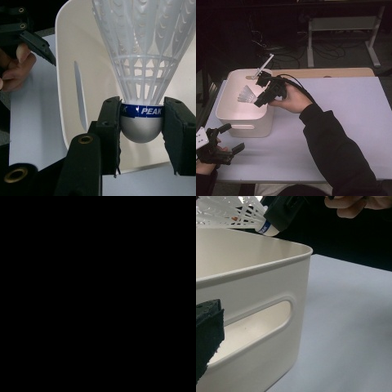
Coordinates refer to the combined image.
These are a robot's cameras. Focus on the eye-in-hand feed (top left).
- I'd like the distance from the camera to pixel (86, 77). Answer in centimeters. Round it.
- around 23 centimeters
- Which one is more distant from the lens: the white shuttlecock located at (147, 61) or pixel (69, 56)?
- pixel (69, 56)
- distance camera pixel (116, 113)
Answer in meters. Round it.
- around 0.08 meters
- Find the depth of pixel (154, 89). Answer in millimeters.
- around 74 millimeters
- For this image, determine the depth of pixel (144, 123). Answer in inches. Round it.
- around 3 inches
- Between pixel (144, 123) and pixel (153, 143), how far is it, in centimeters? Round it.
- around 19 centimeters
